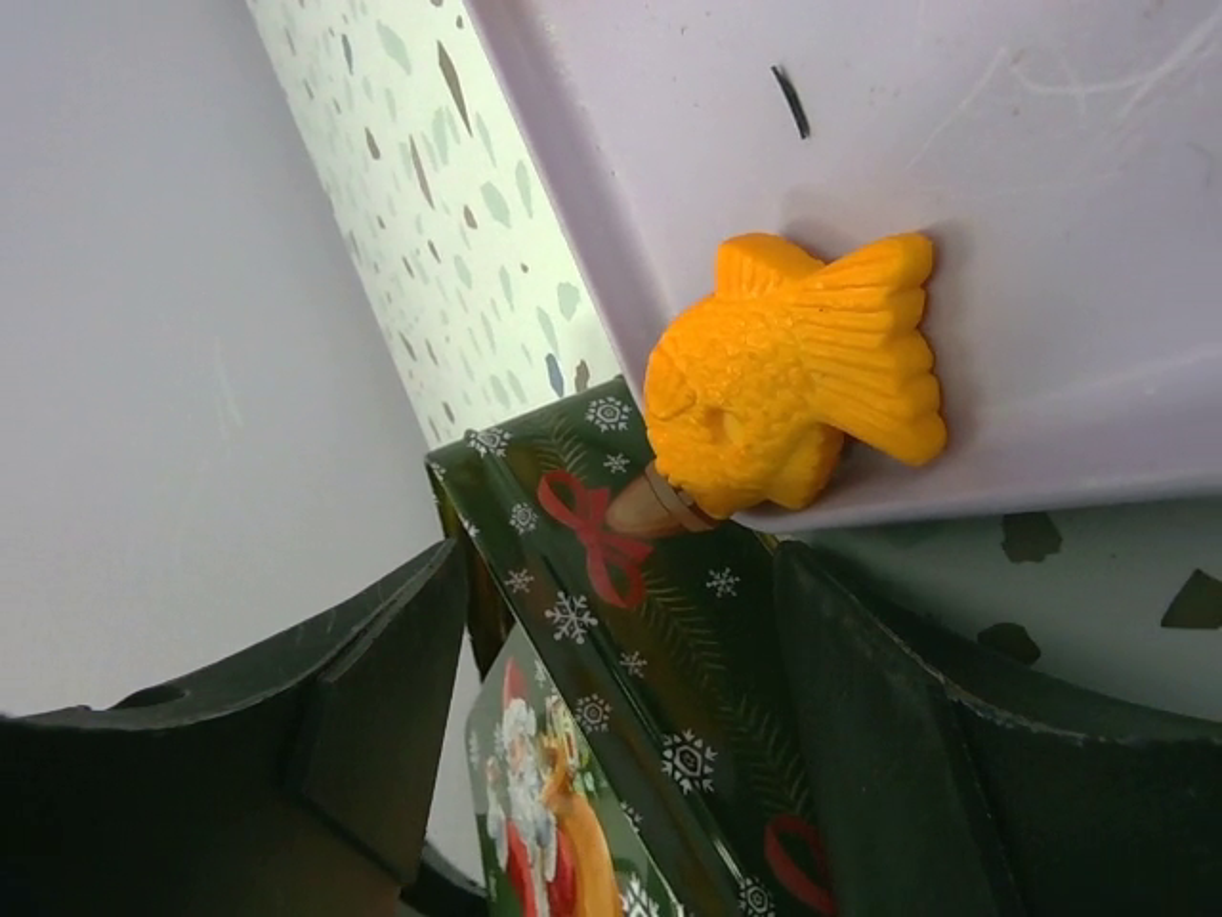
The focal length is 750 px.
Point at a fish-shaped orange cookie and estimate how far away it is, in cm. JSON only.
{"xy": [804, 352], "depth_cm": 10.0}
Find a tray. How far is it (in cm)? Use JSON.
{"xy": [1041, 134], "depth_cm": 7.3}
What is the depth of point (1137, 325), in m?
0.072
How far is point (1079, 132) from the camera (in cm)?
7.0
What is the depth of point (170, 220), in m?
0.538
